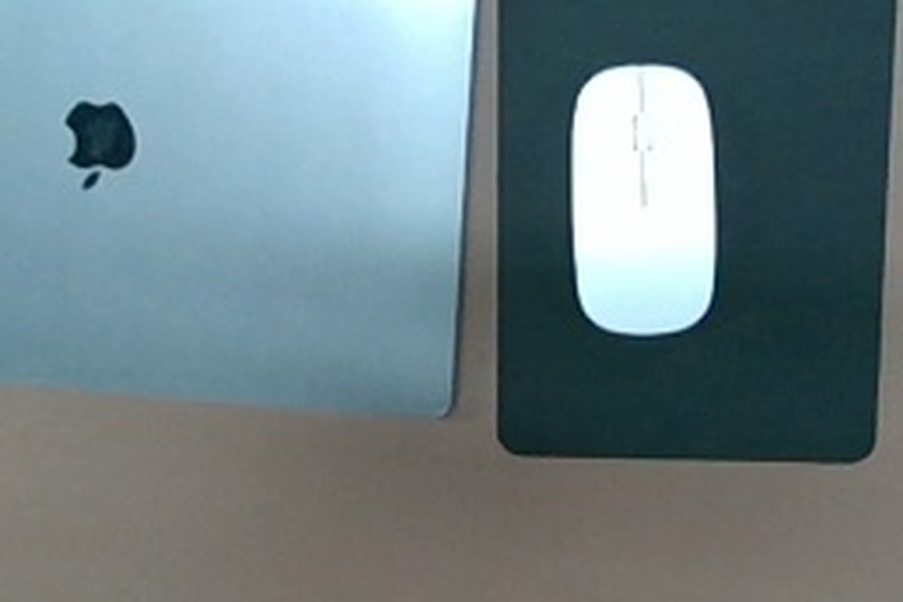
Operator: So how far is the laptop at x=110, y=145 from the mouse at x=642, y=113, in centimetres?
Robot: approx 22.3 centimetres
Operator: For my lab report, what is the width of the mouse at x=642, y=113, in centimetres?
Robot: Probably around 5.8 centimetres.
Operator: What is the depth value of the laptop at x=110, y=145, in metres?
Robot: Roughly 0.569 metres from the viewpoint.
